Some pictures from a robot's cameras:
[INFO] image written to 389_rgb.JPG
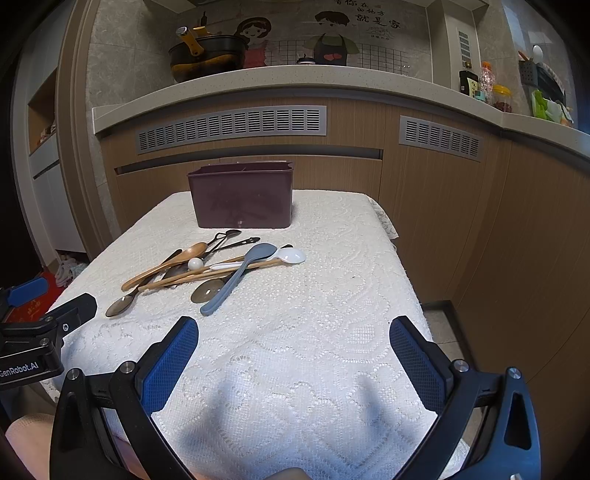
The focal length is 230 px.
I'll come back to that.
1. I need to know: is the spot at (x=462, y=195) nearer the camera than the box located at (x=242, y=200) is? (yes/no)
No.
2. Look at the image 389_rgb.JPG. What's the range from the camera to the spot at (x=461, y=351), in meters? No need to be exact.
0.65 m.
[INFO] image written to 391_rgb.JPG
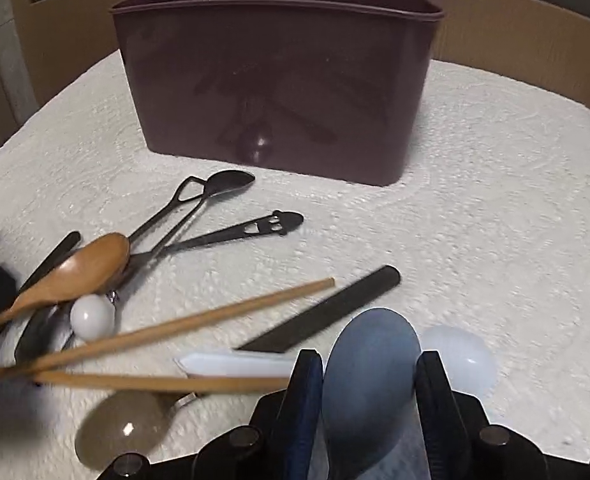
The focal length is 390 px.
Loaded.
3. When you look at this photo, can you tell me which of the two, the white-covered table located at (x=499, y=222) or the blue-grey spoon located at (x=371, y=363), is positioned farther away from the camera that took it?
The white-covered table.
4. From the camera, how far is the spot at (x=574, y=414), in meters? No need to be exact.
0.12 m.
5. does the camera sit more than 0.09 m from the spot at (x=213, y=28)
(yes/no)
Yes.
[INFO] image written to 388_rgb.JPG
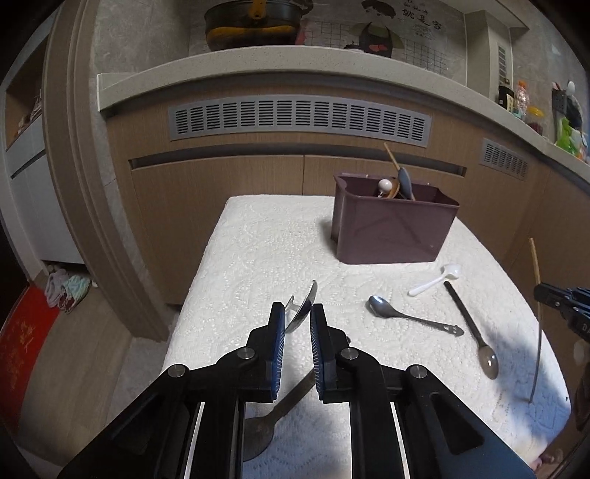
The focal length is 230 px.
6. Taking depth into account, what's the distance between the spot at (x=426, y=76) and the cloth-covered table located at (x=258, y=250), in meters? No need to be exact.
0.49 m.
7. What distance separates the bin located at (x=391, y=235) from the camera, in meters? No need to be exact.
0.29 m.
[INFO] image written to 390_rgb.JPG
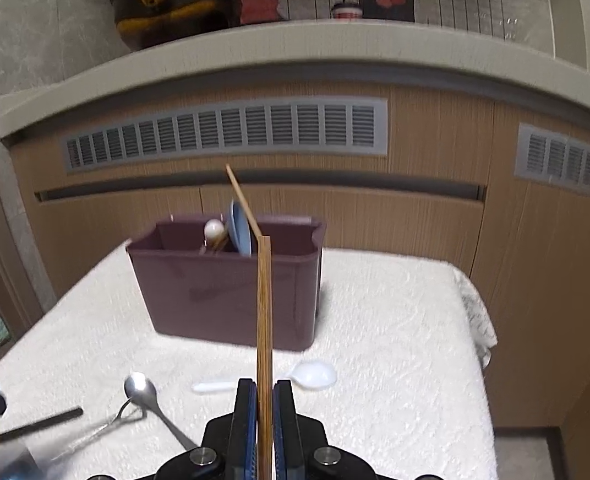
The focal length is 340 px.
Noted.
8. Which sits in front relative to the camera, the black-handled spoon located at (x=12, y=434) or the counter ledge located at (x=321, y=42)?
The black-handled spoon.
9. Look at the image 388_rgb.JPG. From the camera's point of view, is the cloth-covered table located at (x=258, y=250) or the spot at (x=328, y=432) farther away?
The cloth-covered table located at (x=258, y=250).
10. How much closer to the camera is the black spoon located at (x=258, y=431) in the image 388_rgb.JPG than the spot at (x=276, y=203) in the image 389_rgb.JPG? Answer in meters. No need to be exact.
0.24 m.
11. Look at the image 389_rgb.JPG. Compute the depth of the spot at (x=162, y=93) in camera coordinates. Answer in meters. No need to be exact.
0.44 m.
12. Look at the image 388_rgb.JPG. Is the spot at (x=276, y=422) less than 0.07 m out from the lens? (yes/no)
No.
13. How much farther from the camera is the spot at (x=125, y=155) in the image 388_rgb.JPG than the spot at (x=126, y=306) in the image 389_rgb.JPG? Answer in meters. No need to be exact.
0.20 m.
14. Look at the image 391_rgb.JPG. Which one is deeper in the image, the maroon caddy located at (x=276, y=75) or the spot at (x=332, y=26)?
The maroon caddy located at (x=276, y=75).
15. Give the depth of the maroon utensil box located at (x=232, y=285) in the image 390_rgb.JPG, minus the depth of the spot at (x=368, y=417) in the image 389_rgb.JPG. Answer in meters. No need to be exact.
0.16 m.
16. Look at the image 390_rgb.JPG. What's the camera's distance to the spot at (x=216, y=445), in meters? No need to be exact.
0.08 m.
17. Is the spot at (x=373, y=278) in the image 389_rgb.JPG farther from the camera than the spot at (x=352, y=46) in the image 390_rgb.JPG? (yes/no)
No.
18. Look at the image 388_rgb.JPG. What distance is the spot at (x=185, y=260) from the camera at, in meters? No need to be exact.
0.61 m.
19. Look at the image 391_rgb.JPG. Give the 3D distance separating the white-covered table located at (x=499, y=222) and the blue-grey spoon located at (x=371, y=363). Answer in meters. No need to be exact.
0.13 m.
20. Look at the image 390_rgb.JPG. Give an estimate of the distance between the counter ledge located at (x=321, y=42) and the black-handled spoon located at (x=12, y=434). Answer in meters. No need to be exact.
0.56 m.
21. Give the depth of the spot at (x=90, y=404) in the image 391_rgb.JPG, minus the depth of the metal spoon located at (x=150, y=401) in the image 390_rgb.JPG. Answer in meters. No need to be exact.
-0.11 m.
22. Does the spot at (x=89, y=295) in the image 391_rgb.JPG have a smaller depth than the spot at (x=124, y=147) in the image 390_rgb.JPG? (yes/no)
Yes.
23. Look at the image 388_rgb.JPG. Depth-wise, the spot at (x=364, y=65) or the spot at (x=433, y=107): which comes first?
The spot at (x=364, y=65).
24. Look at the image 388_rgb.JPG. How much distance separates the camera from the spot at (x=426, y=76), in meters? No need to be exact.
0.31 m.
